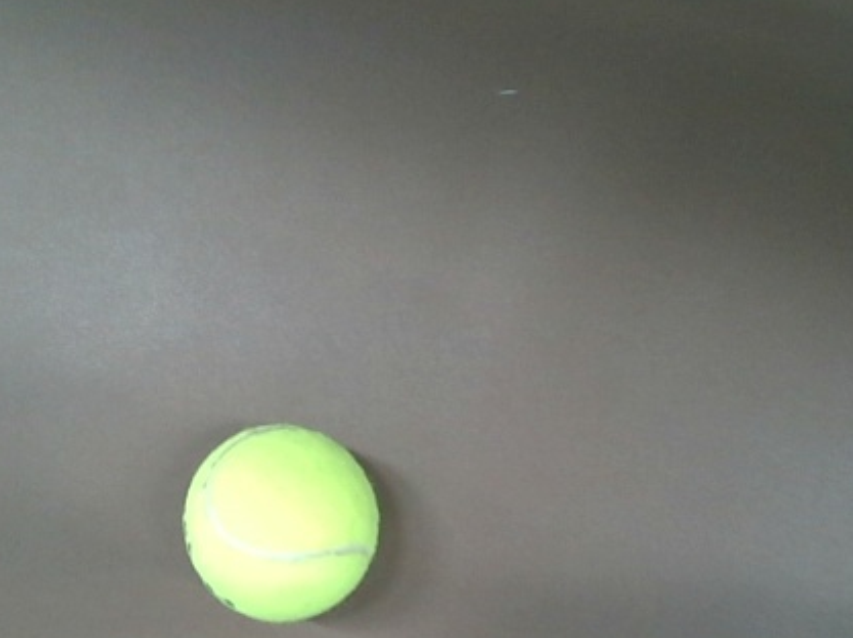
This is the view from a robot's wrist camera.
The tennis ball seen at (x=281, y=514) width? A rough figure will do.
6 cm

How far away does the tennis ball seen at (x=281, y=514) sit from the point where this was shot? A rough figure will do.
25 cm

